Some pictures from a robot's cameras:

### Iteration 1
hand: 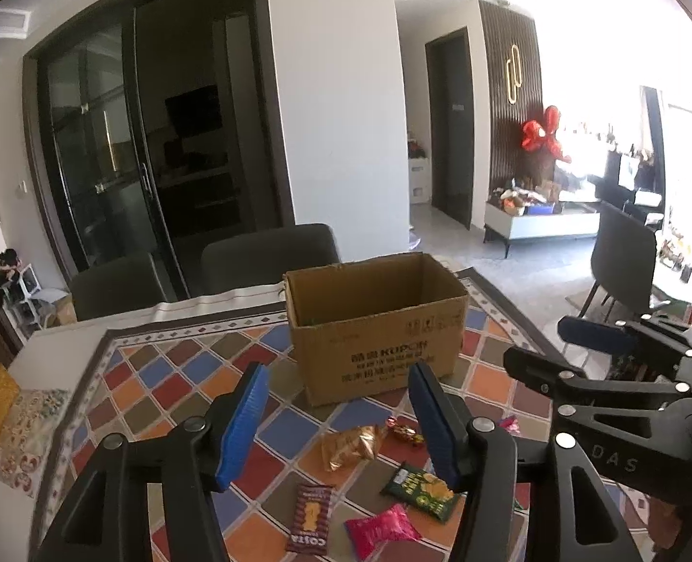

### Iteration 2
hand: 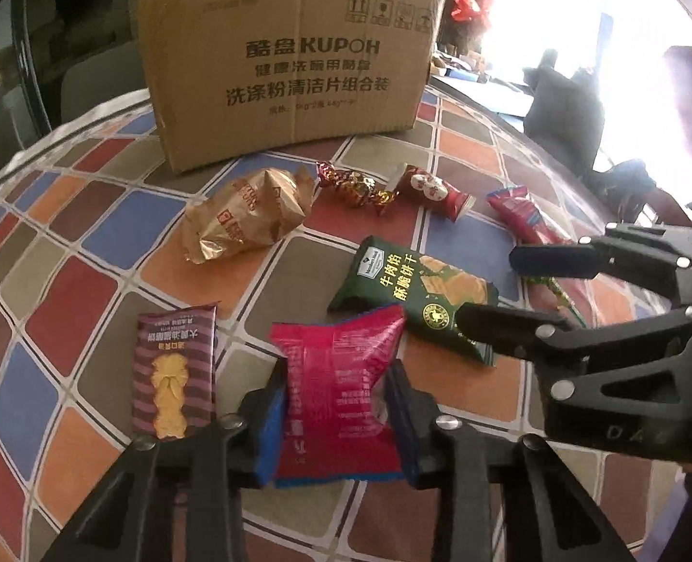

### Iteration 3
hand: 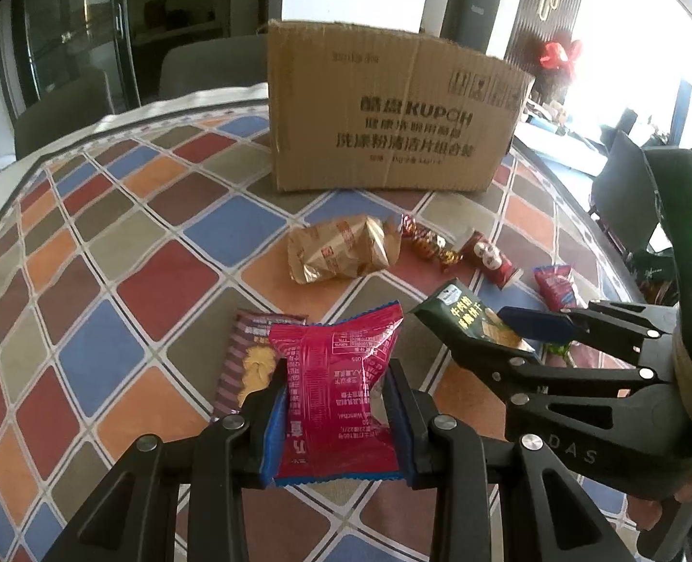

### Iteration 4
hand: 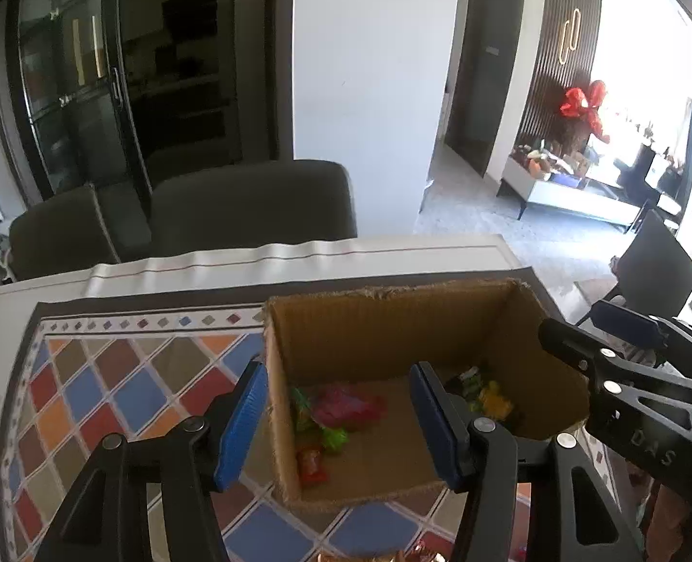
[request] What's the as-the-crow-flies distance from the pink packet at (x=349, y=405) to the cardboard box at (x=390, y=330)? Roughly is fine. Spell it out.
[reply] ten centimetres
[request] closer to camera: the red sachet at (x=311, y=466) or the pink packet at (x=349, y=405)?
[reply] the red sachet
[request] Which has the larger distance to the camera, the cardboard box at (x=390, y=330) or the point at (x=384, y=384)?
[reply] the point at (x=384, y=384)
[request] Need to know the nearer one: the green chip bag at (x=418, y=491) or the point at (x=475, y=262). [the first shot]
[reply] the green chip bag at (x=418, y=491)
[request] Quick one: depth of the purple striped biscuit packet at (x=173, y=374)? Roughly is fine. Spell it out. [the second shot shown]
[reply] eleven centimetres
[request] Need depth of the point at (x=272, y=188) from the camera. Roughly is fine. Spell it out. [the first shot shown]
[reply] one hundred forty-four centimetres
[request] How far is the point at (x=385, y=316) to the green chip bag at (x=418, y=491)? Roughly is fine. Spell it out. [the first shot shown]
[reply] twenty-one centimetres
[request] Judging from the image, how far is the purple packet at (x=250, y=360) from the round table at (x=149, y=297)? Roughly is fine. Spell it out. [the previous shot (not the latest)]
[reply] ten centimetres
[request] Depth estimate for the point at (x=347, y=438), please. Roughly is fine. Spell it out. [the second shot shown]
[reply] nine centimetres
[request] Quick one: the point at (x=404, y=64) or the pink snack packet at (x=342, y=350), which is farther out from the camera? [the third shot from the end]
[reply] the point at (x=404, y=64)
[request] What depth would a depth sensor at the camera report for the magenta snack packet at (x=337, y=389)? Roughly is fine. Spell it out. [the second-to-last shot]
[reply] ten centimetres
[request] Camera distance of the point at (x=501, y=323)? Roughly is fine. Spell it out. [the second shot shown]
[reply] eleven centimetres
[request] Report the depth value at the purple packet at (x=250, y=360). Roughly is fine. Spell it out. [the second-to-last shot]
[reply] sixteen centimetres
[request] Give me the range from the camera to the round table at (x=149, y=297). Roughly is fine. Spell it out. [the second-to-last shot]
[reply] eighteen centimetres
